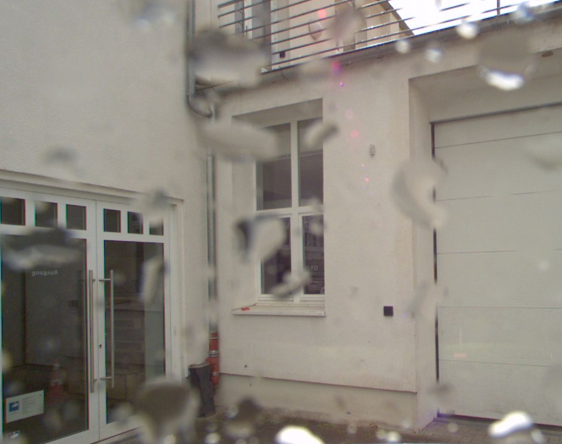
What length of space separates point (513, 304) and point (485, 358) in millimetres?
686

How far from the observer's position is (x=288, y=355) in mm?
5464

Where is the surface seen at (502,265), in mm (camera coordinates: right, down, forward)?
(2422, 451, 4706)

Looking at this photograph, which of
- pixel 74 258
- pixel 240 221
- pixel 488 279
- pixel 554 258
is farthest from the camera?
pixel 74 258

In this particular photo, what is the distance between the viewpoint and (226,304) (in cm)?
610

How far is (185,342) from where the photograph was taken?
19.4 feet

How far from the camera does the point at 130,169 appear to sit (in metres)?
5.63

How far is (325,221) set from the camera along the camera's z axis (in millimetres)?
5300

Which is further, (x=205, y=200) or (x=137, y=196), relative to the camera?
(x=205, y=200)

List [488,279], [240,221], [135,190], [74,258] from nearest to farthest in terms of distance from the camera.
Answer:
[488,279]
[135,190]
[240,221]
[74,258]

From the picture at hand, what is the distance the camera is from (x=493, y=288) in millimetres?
4745

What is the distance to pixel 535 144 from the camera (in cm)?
460

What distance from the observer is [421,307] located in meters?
4.85

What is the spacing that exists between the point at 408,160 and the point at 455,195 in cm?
82

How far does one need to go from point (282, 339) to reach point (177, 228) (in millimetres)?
1856

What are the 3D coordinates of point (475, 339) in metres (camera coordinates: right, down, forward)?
(2.17, 1.29, 4.81)

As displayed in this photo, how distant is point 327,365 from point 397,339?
904mm

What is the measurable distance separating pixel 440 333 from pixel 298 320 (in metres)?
1.67

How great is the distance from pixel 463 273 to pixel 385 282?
39.4 inches

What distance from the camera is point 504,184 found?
4.78 m

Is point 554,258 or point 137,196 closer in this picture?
point 554,258

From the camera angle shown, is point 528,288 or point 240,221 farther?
point 240,221

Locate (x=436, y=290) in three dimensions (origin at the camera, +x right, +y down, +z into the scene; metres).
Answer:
(1.82, 0.79, 5.17)
